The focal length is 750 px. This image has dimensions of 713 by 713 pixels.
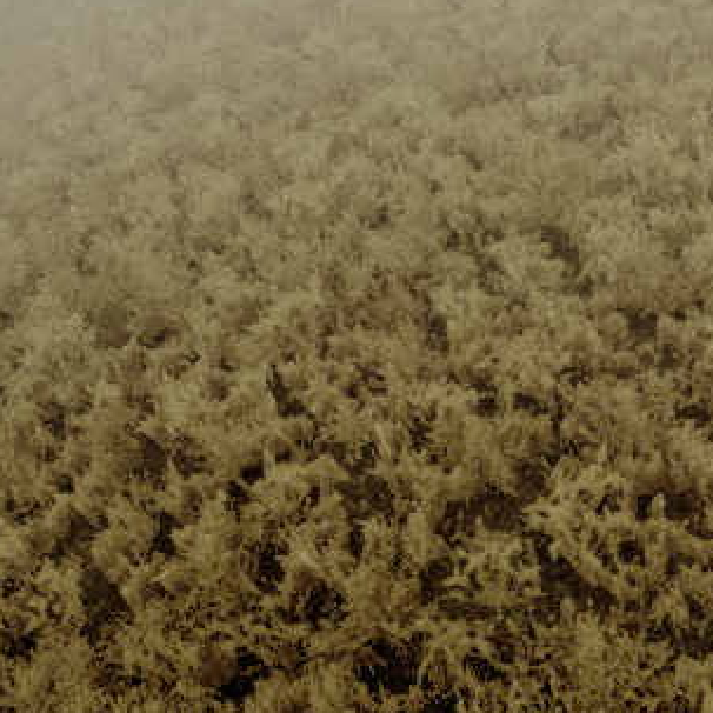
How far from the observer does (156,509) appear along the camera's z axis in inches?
219

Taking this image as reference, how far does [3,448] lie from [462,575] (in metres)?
3.48

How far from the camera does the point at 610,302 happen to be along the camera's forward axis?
5.42 metres

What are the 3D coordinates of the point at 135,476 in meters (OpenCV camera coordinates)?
(-1.68, 0.89, 5.83)

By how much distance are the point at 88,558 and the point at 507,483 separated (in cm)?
296

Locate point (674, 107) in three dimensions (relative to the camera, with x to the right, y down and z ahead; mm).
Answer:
(2621, -2074, 6057)

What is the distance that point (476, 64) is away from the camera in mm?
8318

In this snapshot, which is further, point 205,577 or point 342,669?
point 205,577

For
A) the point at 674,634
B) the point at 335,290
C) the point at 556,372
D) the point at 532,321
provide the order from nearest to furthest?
the point at 674,634
the point at 556,372
the point at 532,321
the point at 335,290

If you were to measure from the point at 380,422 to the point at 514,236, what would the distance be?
1.99 metres

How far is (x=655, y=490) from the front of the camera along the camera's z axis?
4.56 metres

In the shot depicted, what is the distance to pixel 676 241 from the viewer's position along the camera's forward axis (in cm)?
583

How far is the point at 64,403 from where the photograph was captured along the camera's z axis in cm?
645

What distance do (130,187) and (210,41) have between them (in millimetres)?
4175

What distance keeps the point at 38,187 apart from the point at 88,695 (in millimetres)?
6688

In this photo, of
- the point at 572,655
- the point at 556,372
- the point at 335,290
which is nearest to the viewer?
the point at 572,655

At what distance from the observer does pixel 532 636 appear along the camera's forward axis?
13.8ft

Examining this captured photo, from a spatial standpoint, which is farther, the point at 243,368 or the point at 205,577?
the point at 243,368

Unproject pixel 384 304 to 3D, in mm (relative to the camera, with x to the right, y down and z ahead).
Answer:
(226, -436, 5994)

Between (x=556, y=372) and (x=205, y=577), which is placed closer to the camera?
(x=205, y=577)

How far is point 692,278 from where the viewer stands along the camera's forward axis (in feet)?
16.7

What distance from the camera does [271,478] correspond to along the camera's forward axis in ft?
16.4

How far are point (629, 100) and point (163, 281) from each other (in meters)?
4.67
